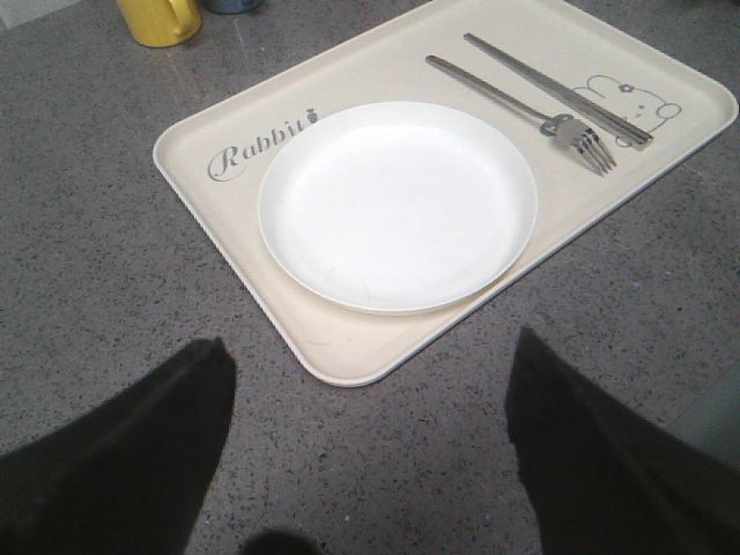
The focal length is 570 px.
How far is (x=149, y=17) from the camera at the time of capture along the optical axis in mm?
502

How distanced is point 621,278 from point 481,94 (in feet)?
0.628

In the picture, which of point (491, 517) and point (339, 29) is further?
point (339, 29)

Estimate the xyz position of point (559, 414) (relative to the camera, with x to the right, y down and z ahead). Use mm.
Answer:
(31, 27, 95)

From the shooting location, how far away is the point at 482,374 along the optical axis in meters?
0.319

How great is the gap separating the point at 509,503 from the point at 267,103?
1.133ft

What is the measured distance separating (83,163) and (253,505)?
0.983ft

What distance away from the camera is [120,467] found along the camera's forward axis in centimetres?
7.7

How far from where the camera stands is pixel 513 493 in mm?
281

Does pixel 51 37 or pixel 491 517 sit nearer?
pixel 491 517

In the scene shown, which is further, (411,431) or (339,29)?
(339,29)

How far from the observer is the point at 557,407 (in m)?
0.096

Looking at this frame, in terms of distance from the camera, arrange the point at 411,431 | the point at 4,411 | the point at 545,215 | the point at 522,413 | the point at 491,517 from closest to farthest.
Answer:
the point at 522,413, the point at 491,517, the point at 411,431, the point at 4,411, the point at 545,215

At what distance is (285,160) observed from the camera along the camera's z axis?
1.322 feet

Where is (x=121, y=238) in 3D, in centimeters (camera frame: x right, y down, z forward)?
(-17.2, -0.9, 39.4)

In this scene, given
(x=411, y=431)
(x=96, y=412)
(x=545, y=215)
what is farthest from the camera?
(x=545, y=215)

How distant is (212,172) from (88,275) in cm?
11.2

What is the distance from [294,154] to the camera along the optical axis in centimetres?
40.8

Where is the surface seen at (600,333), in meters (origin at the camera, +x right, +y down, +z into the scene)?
(0.133, 0.047, 0.329)

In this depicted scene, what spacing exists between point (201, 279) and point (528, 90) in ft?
0.961

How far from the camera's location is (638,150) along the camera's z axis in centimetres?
41.0

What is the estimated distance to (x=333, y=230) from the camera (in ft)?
1.252

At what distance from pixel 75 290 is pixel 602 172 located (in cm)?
36.4
